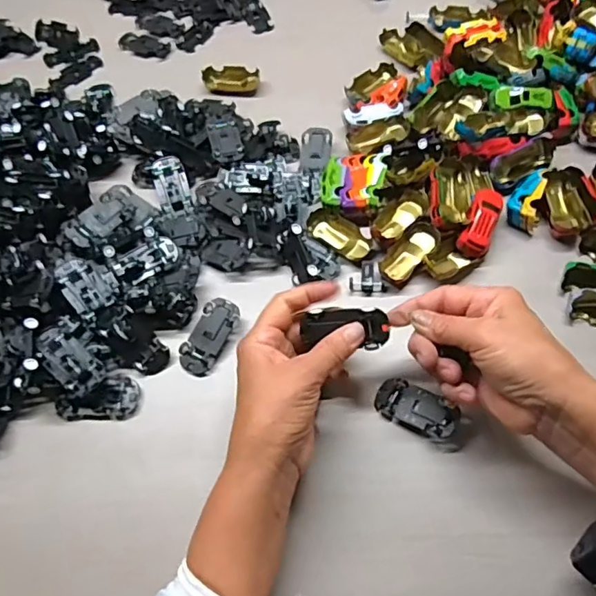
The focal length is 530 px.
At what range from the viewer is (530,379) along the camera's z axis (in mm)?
314

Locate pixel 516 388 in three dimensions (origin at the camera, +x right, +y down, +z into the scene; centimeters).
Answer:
(13.5, 5.6, 31.9)

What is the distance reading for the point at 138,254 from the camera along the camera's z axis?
1.559 ft

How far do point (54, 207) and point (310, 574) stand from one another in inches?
14.61

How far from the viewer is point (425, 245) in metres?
0.480

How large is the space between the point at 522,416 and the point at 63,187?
0.431 m

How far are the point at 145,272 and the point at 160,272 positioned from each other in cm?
1.3

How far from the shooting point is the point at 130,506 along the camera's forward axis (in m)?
0.401

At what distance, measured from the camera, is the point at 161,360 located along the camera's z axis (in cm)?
45.1

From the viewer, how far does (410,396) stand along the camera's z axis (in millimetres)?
409

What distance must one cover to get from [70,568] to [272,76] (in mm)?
520

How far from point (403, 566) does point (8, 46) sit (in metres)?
0.720

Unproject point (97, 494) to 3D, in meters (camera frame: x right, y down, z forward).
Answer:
(-0.149, 0.148, 0.410)

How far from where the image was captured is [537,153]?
506 mm

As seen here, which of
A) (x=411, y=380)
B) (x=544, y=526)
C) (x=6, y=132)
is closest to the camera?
(x=544, y=526)

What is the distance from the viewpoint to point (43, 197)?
47.9cm

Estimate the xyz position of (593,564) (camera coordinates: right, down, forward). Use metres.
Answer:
(0.179, 0.161, 0.309)

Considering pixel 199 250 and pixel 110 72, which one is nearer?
pixel 199 250

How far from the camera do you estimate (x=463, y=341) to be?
0.343 m

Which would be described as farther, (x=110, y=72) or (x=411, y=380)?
(x=110, y=72)

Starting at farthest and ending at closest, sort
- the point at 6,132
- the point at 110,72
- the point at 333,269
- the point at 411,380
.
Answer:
the point at 110,72 > the point at 6,132 > the point at 333,269 > the point at 411,380

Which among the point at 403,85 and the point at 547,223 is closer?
the point at 547,223

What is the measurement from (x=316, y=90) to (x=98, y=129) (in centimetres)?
23.7
